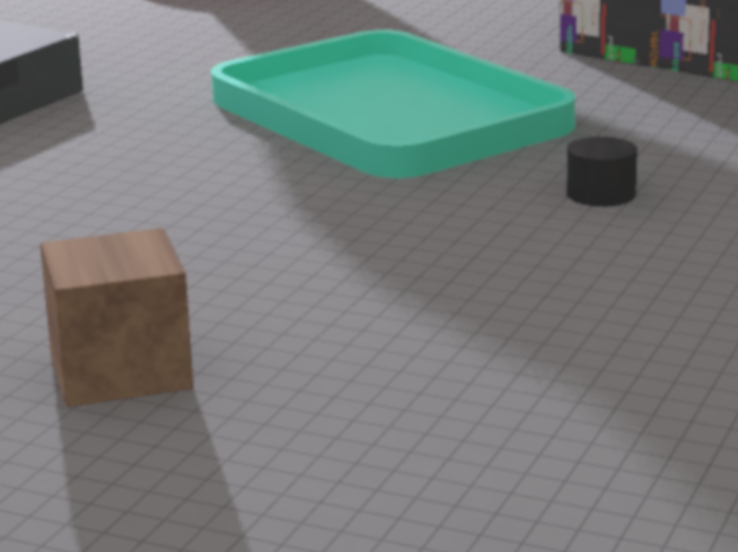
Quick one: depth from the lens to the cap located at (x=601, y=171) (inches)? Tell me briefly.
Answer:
The cap located at (x=601, y=171) sits 28 inches from the camera.
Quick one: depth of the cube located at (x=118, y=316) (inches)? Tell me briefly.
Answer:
The cube located at (x=118, y=316) sits 22 inches from the camera.
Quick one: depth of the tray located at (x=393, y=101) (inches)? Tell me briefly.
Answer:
The tray located at (x=393, y=101) sits 33 inches from the camera.
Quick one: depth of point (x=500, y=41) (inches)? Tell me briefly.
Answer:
Point (x=500, y=41) sits 37 inches from the camera.
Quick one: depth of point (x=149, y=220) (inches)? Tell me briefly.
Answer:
Point (x=149, y=220) sits 28 inches from the camera.
